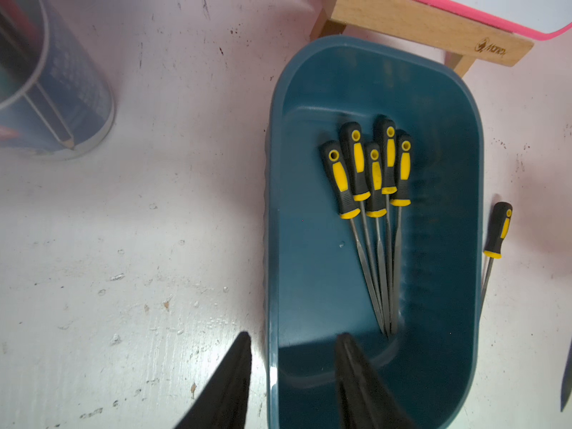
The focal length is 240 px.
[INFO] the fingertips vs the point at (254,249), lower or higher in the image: lower
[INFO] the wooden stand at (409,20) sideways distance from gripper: right by 8 centimeters
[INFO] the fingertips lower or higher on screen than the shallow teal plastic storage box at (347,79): lower
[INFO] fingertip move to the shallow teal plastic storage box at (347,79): right by 4 centimeters, up by 9 centimeters, forward by 13 centimeters
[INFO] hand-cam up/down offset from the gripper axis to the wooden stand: up by 12 centimeters
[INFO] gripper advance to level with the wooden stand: 14 centimeters
